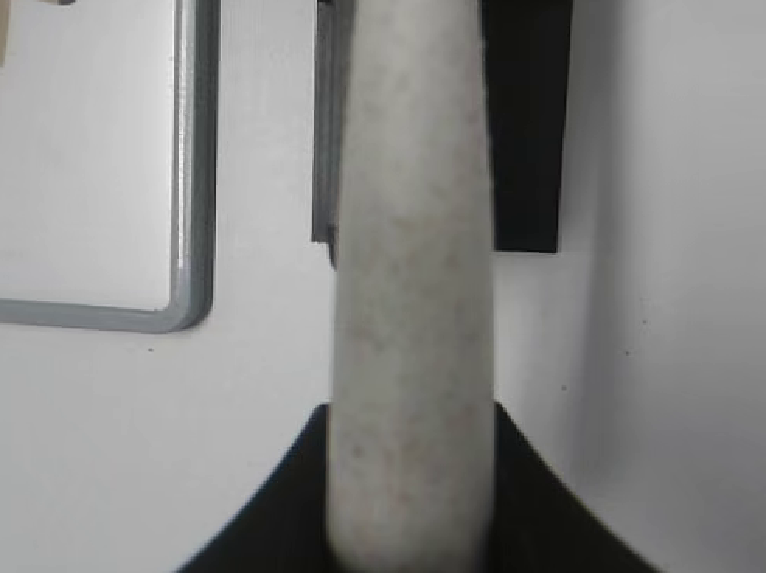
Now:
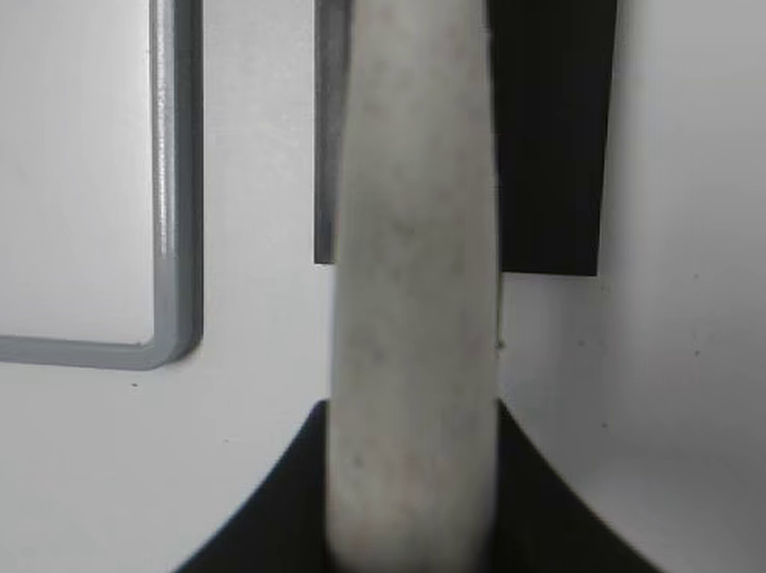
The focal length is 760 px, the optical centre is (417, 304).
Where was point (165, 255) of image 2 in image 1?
[181, 233]
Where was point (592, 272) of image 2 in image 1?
[553, 250]
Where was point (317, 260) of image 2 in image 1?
[314, 238]
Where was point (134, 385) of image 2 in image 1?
[149, 352]
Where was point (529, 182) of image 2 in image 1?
[496, 170]
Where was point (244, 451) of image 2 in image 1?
[246, 411]
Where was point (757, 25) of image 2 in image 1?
[688, 38]
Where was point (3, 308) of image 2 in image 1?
[37, 280]
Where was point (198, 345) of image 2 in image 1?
[209, 312]
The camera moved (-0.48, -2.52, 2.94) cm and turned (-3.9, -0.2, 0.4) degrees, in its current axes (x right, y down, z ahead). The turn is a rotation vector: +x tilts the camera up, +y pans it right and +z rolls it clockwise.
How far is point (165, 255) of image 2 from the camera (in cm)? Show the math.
Match in image 1: (181, 233)
Lens distortion: small
Without the rotation = (181, 233) rotated by (3.9, 0.2, -0.4) degrees = (181, 182)
Disparity in y = 182 - 255 = -73 px
Pixels from centre = 182 - 304 = -122 px
Depth = (focal length * move down - pixels from centre * move ahead) / disparity = (760 * (-2.52) - (-122) * 2.94) / (-73) = (-1915.2 - (-358.68)) / (-73) = -1556.52 / (-73) = 21.3 cm
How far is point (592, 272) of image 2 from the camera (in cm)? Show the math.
Match in image 1: (553, 250)
Lens distortion: small
Without the rotation = (553, 250) rotated by (3.9, 0.2, -0.4) degrees = (556, 197)
Disparity in y = 197 - 272 = -75 px
Pixels from centre = 197 - 304 = -107 px
Depth = (focal length * move down - pixels from centre * move ahead) / disparity = (760 * (-2.52) - (-107) * 2.94) / (-75) = (-1915.2 - (-314.58)) / (-75) = -1600.62 / (-75) = 21.3 cm
